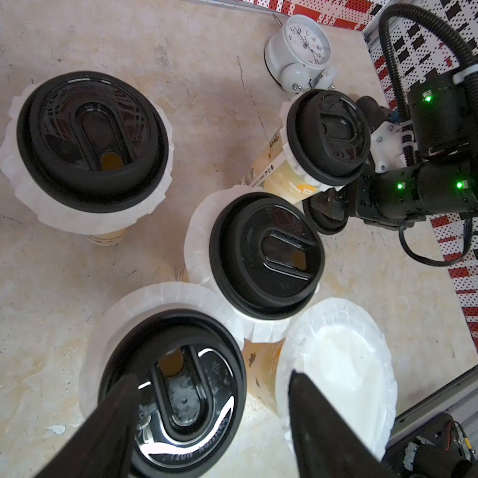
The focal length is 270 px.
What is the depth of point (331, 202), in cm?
36.1
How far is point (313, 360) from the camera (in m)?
0.194
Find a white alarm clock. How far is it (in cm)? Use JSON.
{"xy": [297, 50], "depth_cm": 46.6}
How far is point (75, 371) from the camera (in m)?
0.288
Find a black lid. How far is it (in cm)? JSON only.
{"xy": [93, 143], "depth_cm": 16.1}
